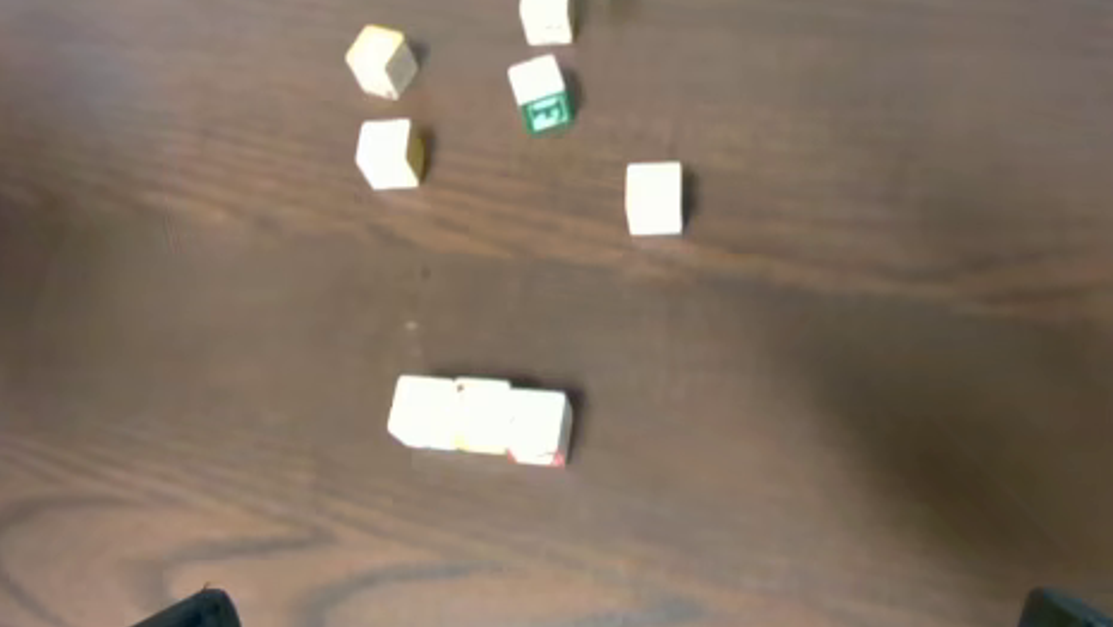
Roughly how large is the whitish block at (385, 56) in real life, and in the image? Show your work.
True span ≈ 4.2 cm
Edges: (364, 89), (400, 35)
Span in pixels = √((400 − 364)² + (89 − 35)²) = 65 px
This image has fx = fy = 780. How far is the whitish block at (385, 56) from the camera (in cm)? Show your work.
Depth = focal length × true span / span in pixels = 780 × 4.2 / 65 = 50.4 cm
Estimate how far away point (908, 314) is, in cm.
42.1
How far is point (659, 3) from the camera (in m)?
0.529
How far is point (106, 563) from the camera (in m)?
0.419
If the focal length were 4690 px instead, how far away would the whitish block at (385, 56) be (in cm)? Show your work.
Depth = focal length × true span / span in pixels = 4690 × 4.2 / 65 = 303.0 cm
